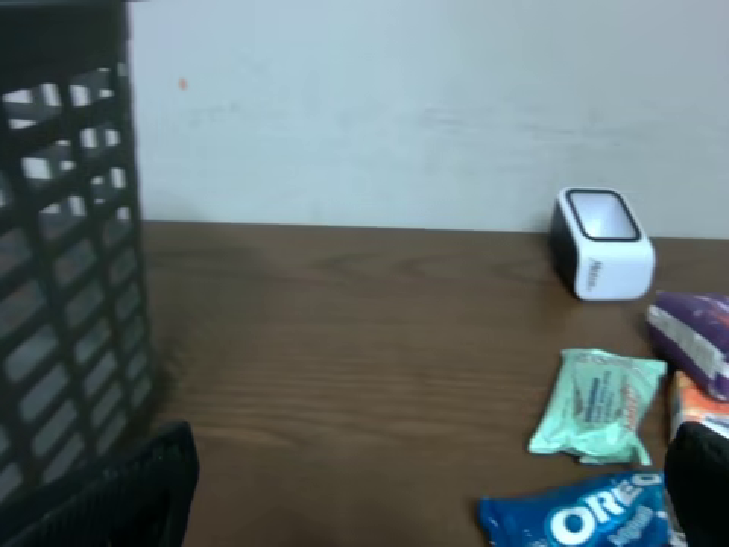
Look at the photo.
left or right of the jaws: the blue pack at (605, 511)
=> Right.
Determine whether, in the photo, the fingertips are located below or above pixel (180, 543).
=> Above.
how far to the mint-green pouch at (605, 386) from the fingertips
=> 0.314 m.
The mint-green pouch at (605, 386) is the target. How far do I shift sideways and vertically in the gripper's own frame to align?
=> Right by 0.134 m / down by 0.169 m.
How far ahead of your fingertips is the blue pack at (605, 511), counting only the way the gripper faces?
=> 0.128 m.
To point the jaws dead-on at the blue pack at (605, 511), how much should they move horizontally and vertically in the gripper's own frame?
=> Right by 0.105 m / down by 0.180 m.
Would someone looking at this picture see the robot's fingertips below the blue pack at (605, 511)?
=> No.
